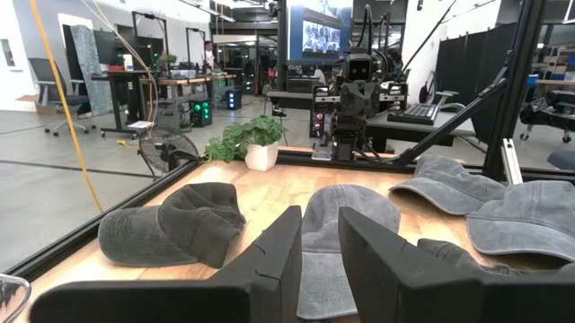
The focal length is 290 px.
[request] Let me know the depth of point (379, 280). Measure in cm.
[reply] 6.8 centimeters
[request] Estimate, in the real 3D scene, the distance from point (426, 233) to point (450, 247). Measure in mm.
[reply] 128 millimeters
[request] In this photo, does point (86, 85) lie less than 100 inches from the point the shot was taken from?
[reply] No
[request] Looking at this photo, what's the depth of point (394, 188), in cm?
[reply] 58.1 centimeters
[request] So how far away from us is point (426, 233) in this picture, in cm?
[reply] 46.6 centimeters
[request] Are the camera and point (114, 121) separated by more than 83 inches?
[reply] Yes
